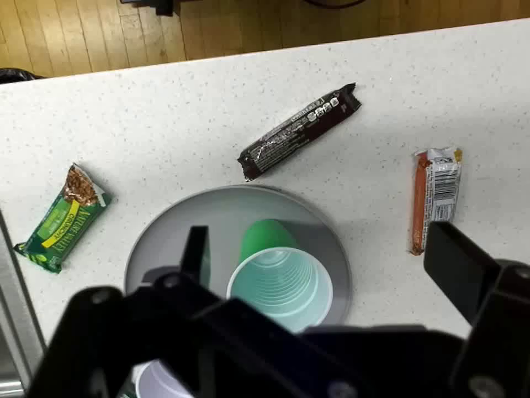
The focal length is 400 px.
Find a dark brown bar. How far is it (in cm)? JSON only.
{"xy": [299, 132], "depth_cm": 40.0}
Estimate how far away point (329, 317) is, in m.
0.492
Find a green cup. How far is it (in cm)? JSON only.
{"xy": [266, 240], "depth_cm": 39.0}
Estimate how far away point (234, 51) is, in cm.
124.3
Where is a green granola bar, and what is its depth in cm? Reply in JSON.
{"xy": [64, 221], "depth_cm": 43.2}
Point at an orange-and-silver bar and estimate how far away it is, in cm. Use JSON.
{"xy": [420, 205], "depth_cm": 43.5}
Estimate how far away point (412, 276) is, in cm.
48.4
